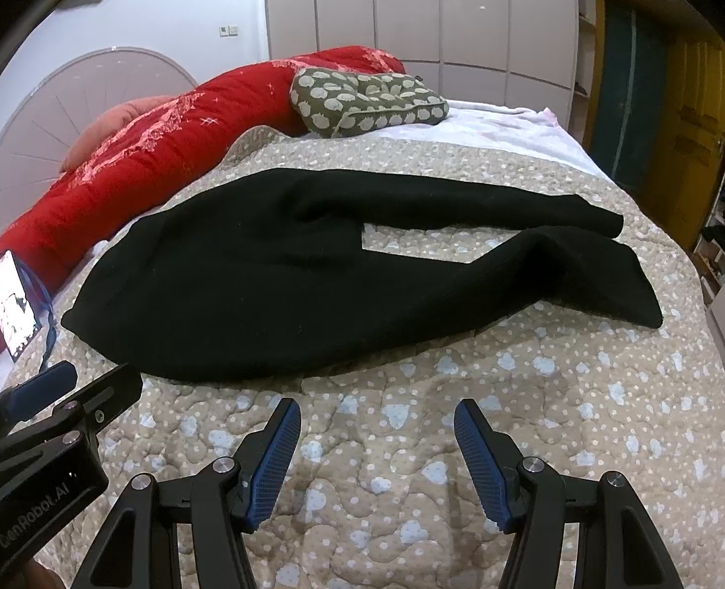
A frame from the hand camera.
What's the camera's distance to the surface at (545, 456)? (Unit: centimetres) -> 11.7 cm
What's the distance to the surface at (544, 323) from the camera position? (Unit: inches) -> 7.2 in
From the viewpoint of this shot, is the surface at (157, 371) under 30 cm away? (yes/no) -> Yes
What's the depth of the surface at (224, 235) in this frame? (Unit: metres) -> 0.274 m
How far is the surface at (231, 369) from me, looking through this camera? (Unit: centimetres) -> 16.3 cm
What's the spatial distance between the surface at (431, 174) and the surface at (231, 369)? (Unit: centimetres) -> 32.6 cm
